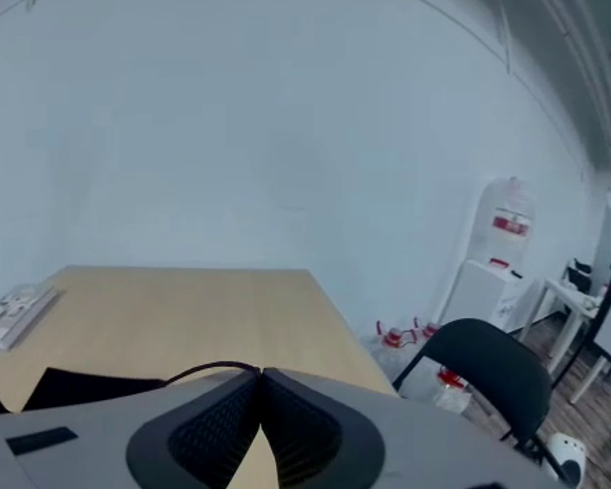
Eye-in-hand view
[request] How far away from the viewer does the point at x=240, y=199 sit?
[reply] 66.8 cm.
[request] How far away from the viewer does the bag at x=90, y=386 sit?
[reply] 17.7 cm.
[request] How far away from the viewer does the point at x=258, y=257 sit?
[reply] 74.0 cm.
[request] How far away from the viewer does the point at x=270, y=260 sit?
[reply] 75.5 cm.
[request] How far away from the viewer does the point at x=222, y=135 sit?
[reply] 59.4 cm.
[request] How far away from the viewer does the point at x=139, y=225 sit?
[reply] 58.2 cm.
